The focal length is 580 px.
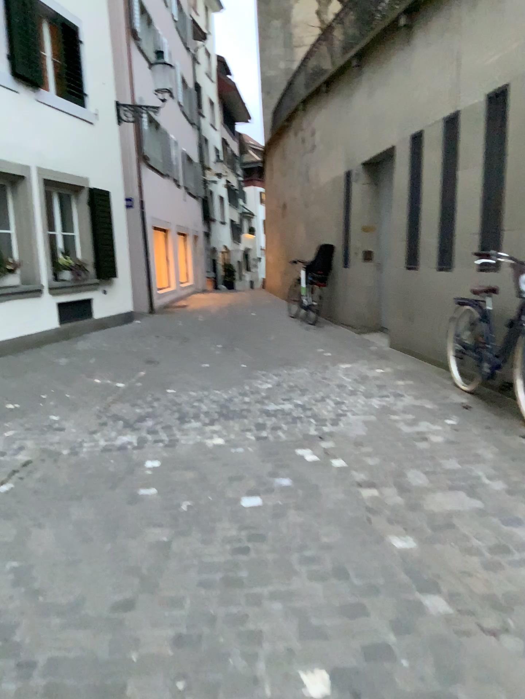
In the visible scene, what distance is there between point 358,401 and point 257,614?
295cm

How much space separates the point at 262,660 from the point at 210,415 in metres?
3.08

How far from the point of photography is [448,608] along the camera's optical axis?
79.5 inches

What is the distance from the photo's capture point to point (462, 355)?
4.61 m

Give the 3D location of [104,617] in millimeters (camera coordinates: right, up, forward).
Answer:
(-582, -1020, 2141)

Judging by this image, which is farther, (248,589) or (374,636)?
(248,589)

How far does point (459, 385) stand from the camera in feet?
15.5

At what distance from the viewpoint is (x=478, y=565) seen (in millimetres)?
2277

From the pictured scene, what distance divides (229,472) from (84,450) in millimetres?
1259

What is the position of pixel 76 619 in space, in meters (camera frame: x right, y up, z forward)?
(-0.68, -1.03, 2.14)

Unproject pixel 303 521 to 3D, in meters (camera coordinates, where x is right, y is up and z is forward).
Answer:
(0.20, -0.87, 2.79)

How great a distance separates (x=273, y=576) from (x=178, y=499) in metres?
1.00

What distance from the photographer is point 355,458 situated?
11.7 ft

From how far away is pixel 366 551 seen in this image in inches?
96.8

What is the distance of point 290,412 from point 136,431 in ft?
4.04

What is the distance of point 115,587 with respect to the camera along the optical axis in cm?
234

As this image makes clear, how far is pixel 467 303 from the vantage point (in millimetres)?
4566

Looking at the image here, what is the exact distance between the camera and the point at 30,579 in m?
2.47

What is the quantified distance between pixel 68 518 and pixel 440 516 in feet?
6.21
